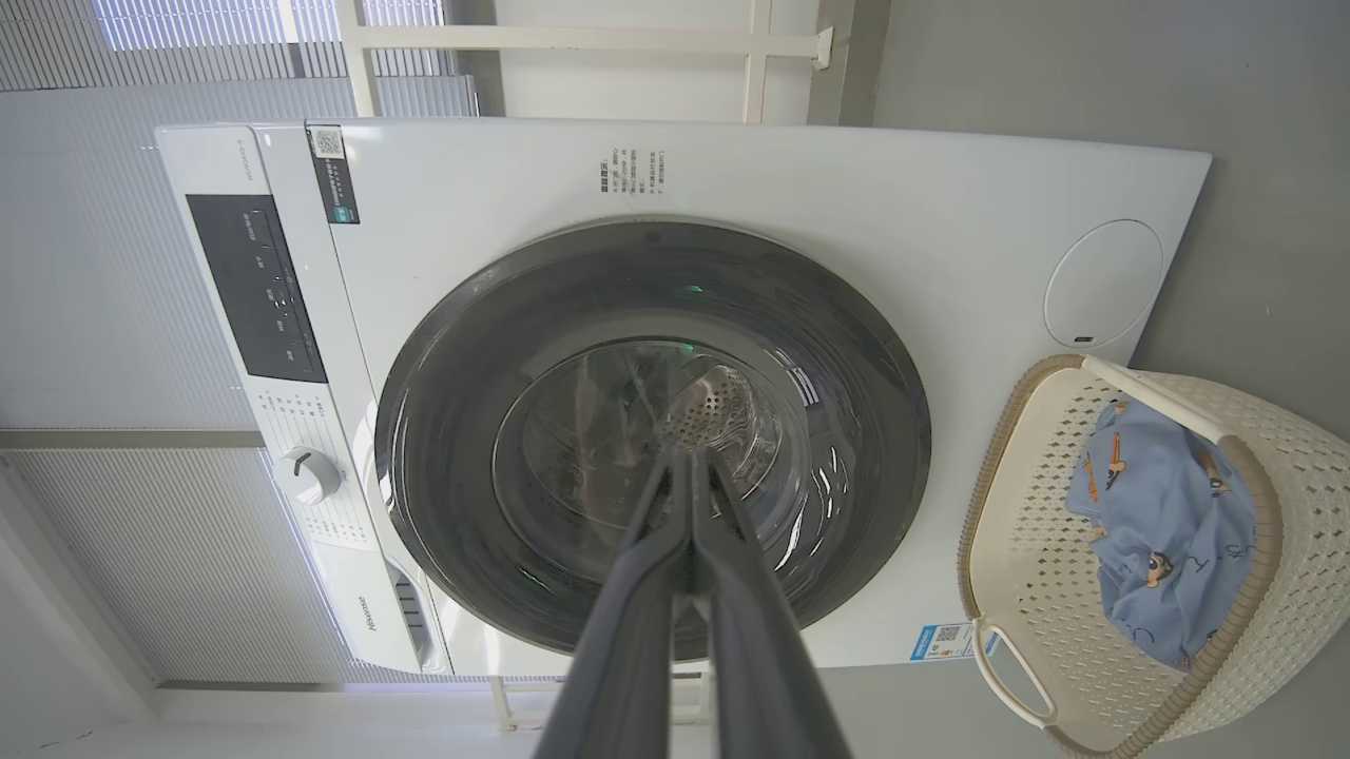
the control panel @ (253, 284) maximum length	14.5 cm
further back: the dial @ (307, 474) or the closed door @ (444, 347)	the dial
